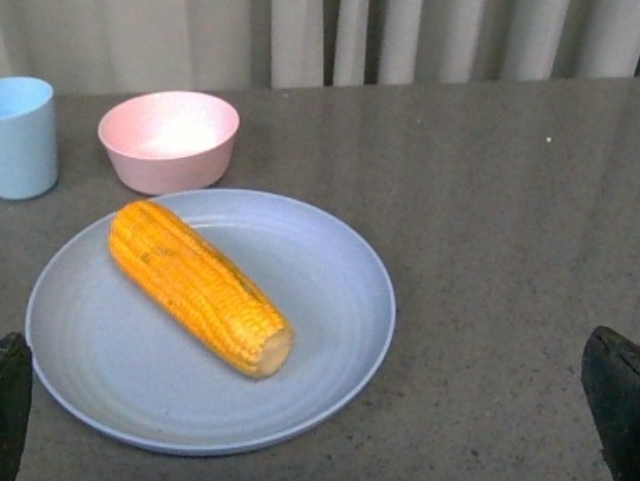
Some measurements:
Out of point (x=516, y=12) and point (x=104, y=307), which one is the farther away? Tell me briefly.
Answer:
It would be point (x=516, y=12).
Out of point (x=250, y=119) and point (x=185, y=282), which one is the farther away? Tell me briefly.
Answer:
It would be point (x=250, y=119).
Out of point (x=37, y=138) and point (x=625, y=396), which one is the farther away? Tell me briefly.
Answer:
It would be point (x=37, y=138).
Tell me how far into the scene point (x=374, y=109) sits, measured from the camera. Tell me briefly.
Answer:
That's 71.0 centimetres.
